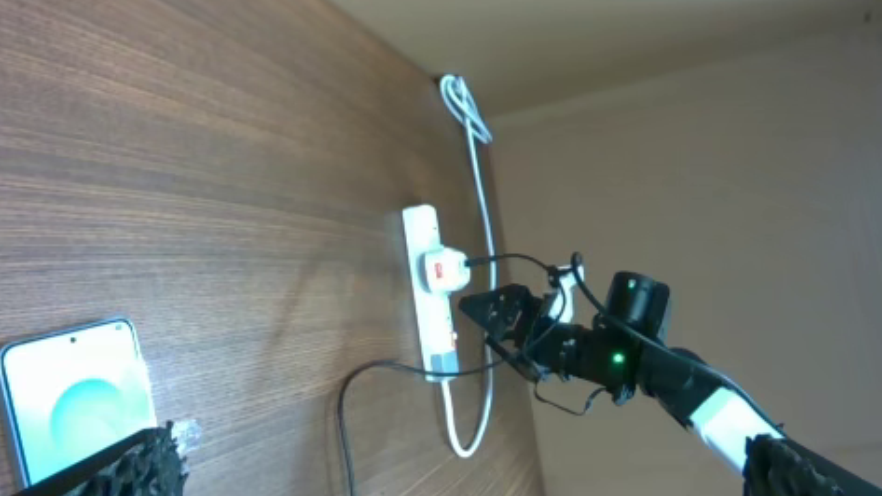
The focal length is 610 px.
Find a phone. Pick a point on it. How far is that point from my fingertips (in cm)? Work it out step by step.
Where the fingertips would meet: pixel (468, 464), depth ≈ 9.5 cm
Phone: pixel (73, 377), depth ≈ 29.3 cm
Forward = object depth − fingertip depth = 29.3 − 9.5 = 19.8 cm
Right of the fingertips ≈ -19.5 cm
Down from the fingertips ≈ 2.9 cm
Total distance = √(forward² + right² + down²) = √(19.8² + (-19.5)² + 2.9²) = 27.9 cm
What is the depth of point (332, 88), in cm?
60.1
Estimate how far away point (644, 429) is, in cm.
101.2
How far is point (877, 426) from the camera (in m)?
0.914
